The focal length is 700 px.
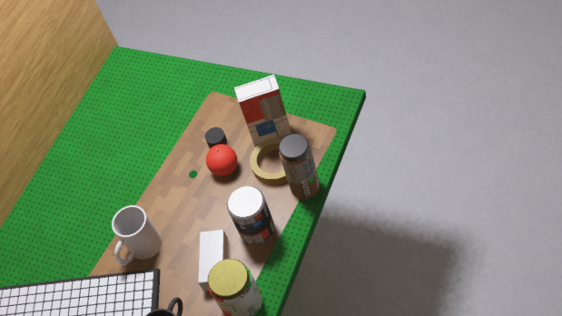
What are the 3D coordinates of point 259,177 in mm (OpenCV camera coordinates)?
(-46, 41, 1466)

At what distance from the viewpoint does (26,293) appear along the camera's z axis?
4.620 ft

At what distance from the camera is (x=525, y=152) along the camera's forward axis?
7.055ft

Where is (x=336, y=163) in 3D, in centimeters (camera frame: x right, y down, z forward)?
(11.6, 1.2, 147.5)

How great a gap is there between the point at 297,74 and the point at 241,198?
1223 millimetres

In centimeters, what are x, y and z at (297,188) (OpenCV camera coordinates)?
(3.2, 6.1, 139.8)

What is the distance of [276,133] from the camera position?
4.933ft

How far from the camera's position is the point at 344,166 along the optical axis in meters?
2.237

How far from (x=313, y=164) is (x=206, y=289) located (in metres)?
0.318

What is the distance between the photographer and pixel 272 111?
1442 millimetres

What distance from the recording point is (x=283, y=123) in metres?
1.481

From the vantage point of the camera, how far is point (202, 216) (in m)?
1.457

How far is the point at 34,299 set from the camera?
1.400 meters

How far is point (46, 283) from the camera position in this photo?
141.6 centimetres
